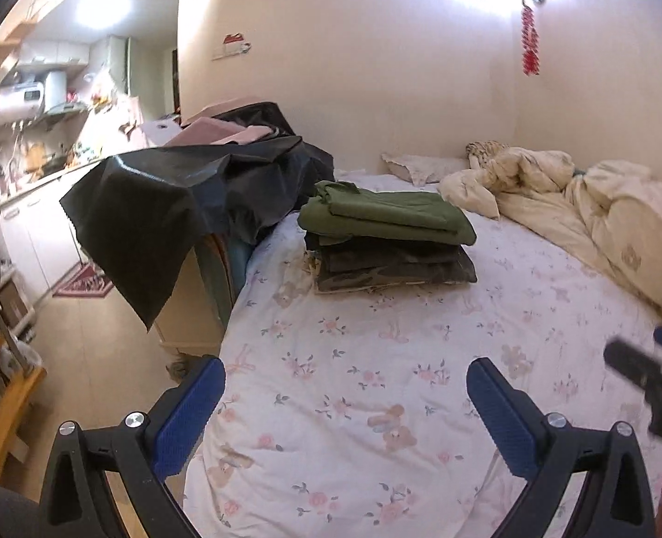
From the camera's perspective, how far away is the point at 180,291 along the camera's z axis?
65.0 centimetres

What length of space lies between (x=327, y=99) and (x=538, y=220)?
45.07 inches

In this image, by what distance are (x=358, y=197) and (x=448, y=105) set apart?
53.04 inches

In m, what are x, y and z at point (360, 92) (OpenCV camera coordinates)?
(0.146, -0.929, 1.285)

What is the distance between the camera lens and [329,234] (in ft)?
1.523

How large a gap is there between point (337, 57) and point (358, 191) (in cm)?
114.1

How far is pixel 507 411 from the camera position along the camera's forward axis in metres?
0.069

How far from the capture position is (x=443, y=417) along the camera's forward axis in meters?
0.283

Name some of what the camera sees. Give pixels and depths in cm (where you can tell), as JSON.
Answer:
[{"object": "kitchen", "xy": [42, 118]}, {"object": "black sheet", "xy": [167, 202], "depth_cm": 40.8}]

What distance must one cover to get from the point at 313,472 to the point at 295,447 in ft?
0.119

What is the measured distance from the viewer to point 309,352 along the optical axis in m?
0.399

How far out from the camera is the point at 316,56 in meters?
1.139

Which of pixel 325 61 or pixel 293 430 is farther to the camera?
pixel 325 61

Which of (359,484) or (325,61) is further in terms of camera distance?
(325,61)

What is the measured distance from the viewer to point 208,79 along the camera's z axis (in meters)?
1.114

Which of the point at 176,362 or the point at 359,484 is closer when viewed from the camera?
the point at 359,484

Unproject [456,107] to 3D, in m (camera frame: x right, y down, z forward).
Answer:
(0.723, -0.958, 1.353)

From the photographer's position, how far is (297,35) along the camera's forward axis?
1061 millimetres
